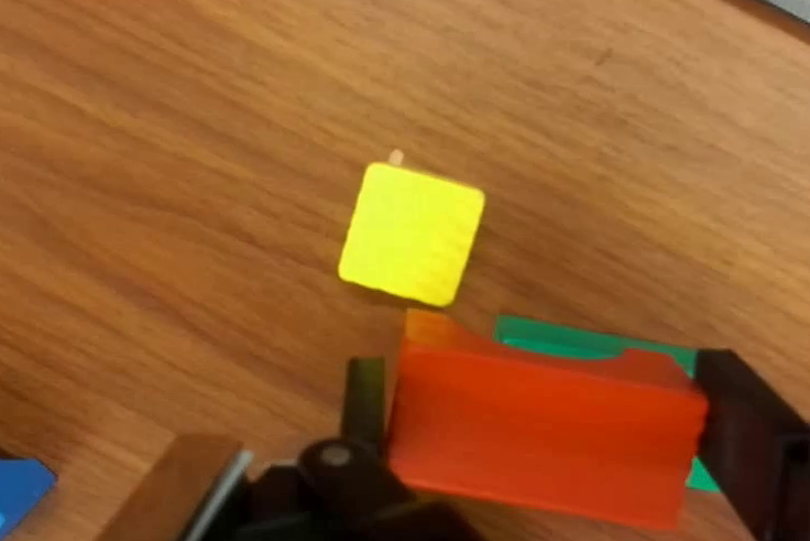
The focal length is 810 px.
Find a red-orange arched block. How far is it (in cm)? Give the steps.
Position in the image: (522, 428)
Edges: (530, 505), (557, 357)
Apparent size = sqrt((557 - 530)^2 + (505 - 357)^2) = 150 px
True size ≈ 3.0 cm
Distance = focal length * true size / apparent size = 810 * 3.0 / 150 = 16.2 cm
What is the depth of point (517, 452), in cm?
15.9
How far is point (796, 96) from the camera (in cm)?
21.2
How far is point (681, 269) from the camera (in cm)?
22.1
